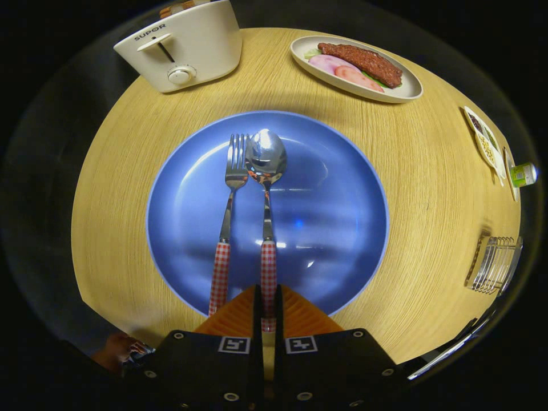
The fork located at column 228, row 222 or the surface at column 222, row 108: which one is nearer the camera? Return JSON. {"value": "fork located at column 228, row 222"}
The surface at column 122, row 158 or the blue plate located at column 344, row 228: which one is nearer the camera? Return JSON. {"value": "blue plate located at column 344, row 228"}
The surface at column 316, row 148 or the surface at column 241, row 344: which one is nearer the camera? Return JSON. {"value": "surface at column 241, row 344"}
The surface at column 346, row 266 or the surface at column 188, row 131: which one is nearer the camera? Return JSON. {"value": "surface at column 346, row 266"}
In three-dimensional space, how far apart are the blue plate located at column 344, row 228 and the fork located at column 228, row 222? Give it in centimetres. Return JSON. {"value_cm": 10.2}
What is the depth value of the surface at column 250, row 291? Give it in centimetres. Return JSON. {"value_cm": 12.3}
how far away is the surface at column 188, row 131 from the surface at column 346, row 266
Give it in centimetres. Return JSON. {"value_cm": 23.1}
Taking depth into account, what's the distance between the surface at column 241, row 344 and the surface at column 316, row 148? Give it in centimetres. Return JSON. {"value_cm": 17.4}
